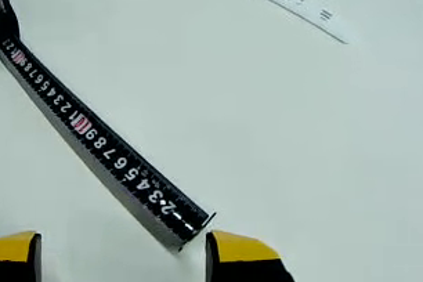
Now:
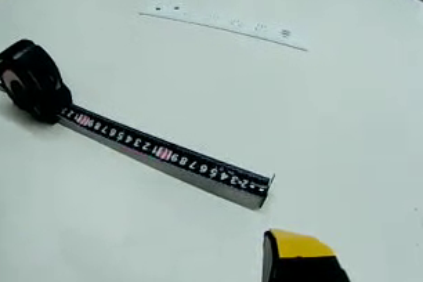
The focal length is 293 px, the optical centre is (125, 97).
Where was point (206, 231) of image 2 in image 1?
[87, 251]
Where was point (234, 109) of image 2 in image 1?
[213, 91]
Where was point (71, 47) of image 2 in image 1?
out of view
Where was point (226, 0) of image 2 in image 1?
out of view
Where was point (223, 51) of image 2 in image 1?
[234, 14]
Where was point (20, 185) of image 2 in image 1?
out of view
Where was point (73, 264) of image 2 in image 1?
out of view
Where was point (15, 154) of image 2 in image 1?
out of view
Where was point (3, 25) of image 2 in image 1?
out of view
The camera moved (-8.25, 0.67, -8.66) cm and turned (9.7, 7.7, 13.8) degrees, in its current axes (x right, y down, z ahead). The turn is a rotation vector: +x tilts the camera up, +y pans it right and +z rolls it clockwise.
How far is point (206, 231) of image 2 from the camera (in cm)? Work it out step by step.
In image 1: (87, 251)
Lens distortion: too large to triangulate
Estimated depth: about 21.7 cm
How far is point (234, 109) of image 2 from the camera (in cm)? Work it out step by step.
In image 1: (213, 91)
Lens distortion: too large to triangulate
Estimated depth: about 31.6 cm
